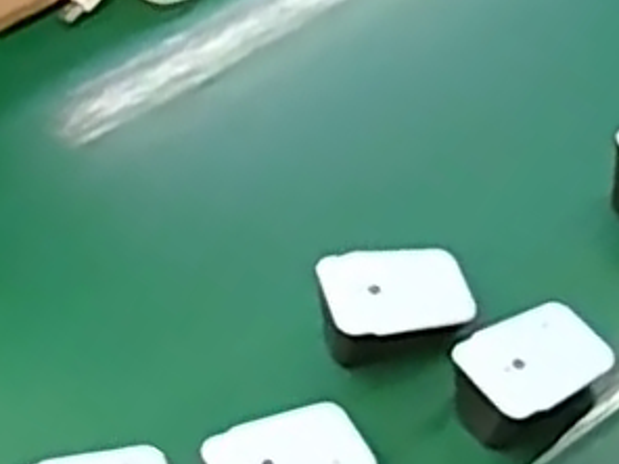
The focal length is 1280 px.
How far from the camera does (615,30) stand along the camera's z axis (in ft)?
2.385

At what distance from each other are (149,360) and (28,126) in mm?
157

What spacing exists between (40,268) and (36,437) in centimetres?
9.1

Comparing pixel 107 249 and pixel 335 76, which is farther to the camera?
pixel 335 76

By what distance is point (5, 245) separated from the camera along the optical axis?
63.6 centimetres

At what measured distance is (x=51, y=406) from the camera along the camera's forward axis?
0.595 meters

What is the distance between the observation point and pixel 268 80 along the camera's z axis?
0.724m

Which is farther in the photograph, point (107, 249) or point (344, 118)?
point (344, 118)

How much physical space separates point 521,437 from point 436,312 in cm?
6.8

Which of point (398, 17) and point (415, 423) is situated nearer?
point (415, 423)

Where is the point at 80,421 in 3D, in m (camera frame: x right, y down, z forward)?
(-0.108, 0.089, 0.595)

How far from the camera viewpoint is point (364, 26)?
742mm

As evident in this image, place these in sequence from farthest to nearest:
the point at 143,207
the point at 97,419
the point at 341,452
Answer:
the point at 143,207 → the point at 97,419 → the point at 341,452

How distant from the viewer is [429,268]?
594 millimetres

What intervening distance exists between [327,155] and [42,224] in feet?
0.529

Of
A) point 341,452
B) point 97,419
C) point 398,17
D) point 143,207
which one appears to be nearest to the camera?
point 341,452

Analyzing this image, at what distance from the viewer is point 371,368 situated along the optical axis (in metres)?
0.591

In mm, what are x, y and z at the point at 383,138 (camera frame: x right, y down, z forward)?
(41, -51, 709)

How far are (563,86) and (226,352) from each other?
0.240 metres

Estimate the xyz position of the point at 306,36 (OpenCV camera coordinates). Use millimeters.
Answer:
(-2, -112, 740)

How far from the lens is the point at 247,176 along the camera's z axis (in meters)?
0.694

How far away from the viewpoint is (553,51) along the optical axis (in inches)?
28.41

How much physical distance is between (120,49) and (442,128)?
0.187 metres
